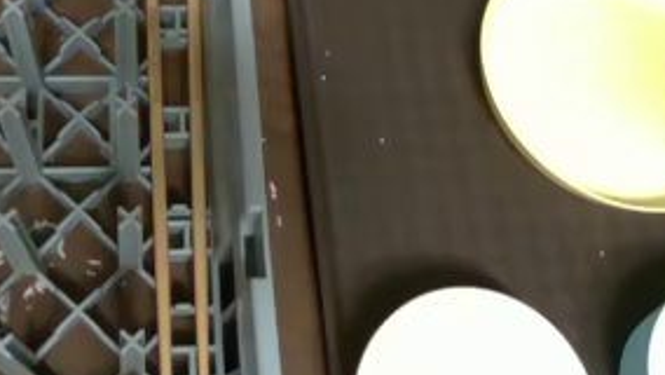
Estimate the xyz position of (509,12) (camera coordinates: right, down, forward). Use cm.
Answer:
(11.0, -11.1, 50.4)

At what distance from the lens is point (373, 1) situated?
49.6 cm

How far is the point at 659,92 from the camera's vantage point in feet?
1.700

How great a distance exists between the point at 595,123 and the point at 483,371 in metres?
0.182

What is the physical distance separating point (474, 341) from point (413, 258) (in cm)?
5.9

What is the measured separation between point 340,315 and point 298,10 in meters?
0.191

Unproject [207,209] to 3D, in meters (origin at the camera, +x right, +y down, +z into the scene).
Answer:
(-0.068, 0.012, 0.406)

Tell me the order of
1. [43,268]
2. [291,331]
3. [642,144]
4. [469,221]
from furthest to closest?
[642,144] > [469,221] > [291,331] > [43,268]

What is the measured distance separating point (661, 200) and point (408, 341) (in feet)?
0.627

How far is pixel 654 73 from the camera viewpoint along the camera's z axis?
0.522m

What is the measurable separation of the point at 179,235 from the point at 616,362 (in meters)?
0.253

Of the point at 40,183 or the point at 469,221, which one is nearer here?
the point at 40,183

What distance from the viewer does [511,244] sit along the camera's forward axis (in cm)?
45.9

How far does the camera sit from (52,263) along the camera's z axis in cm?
39.0

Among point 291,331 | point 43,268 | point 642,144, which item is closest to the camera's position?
point 43,268

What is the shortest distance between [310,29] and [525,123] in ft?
0.471

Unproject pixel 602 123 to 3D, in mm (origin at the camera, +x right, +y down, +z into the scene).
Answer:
(165, -40, 501)

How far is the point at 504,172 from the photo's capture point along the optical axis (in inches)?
18.69

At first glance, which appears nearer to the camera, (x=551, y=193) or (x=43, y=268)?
(x=43, y=268)

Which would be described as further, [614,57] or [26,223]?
[614,57]

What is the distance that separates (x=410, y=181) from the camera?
1.501ft

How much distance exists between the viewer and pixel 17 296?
0.380 metres

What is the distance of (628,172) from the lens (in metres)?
0.492
